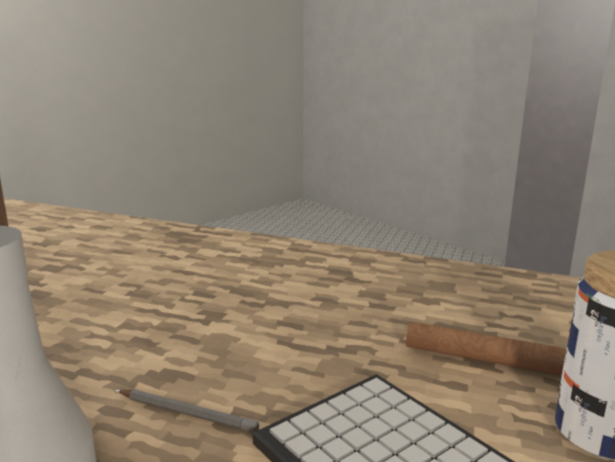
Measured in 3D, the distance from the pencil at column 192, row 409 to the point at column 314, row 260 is fourteen inches.
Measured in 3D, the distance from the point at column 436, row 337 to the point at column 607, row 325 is seven inches.
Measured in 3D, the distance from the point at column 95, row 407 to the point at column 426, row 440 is eleven inches.
